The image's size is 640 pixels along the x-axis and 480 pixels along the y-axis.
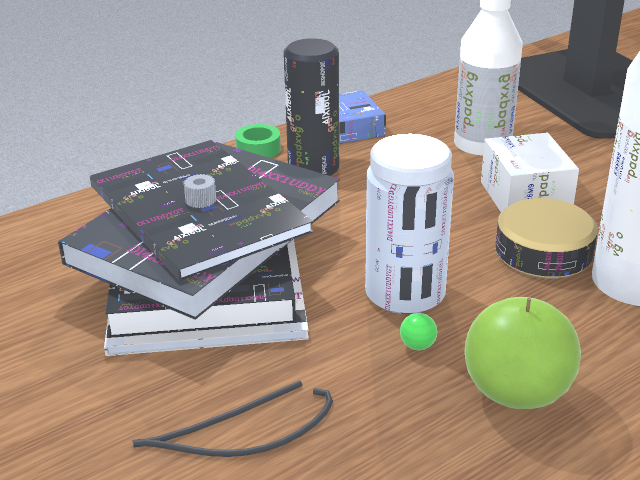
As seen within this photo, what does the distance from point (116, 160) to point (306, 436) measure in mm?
1869

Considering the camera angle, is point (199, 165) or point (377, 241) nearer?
point (377, 241)

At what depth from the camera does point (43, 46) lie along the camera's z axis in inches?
121.74

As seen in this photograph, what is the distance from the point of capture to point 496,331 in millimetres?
633

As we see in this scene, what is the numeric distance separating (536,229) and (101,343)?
37.5 cm

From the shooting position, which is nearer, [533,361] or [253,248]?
[533,361]

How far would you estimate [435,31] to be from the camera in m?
3.153

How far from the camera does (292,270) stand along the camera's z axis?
798 millimetres

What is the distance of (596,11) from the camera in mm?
1041

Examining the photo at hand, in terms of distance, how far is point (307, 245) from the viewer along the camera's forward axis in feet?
2.781

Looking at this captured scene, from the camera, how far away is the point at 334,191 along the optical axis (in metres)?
0.837

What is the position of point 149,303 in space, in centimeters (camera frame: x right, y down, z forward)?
(-13.2, 4.9, 72.2)

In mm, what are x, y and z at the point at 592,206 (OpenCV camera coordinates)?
(262, -32, 897)

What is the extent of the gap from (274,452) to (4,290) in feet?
1.004

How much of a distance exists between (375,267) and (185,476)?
22.8 centimetres

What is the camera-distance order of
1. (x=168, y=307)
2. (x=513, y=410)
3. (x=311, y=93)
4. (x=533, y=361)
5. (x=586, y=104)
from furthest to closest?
(x=586, y=104)
(x=311, y=93)
(x=168, y=307)
(x=513, y=410)
(x=533, y=361)

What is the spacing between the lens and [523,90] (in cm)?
111.4
